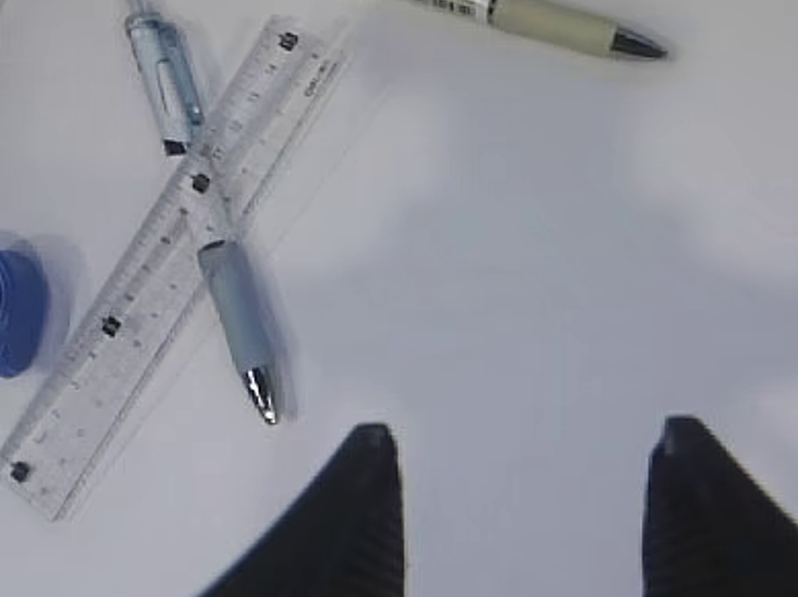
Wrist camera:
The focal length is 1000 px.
The ruler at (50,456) lies to the gripper's left.
In camera coordinates, the ruler has a depth of 0.30 meters.
Seen from the wrist camera, the ruler sits off the gripper axis vertically, at 0.11 meters down.
